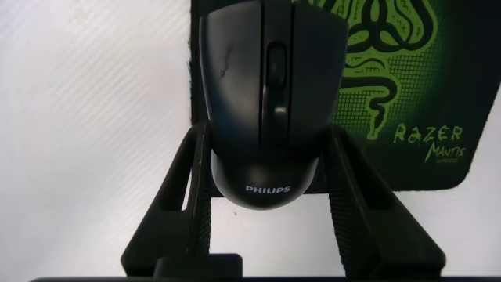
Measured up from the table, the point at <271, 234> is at 0.0 centimetres.
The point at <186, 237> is 14.1 centimetres above the table.
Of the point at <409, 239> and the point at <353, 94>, the point at <353, 94> is lower.
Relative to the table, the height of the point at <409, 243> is 15.2 centimetres.
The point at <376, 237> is 14.9 centimetres above the table.
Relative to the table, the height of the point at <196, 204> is 13.0 centimetres.
